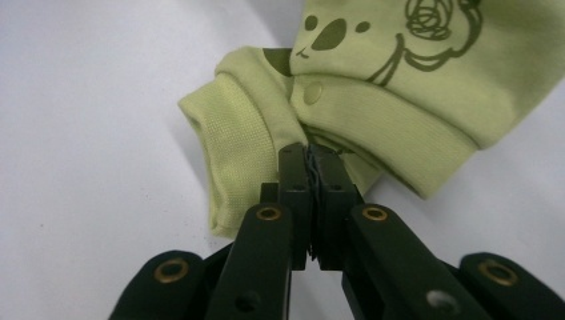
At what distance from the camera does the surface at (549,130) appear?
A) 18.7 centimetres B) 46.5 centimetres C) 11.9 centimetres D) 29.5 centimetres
C)

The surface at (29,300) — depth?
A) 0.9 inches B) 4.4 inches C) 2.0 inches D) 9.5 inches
B)

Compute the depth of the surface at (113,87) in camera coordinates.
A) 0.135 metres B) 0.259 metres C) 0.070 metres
A)

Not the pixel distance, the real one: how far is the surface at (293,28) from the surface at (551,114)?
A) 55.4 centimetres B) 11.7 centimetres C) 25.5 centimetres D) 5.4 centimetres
B)

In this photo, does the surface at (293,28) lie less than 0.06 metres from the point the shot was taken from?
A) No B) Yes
A)

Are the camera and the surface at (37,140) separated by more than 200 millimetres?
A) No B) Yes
A)

